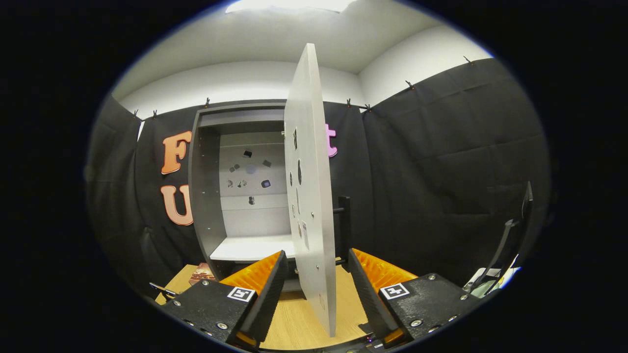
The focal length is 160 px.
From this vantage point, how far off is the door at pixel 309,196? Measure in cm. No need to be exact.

22 cm

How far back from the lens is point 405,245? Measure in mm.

908 mm

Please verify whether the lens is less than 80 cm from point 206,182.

yes

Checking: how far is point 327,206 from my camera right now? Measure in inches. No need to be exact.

7 in

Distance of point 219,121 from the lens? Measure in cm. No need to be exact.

45 cm

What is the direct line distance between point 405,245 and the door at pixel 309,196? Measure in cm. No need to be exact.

108 cm

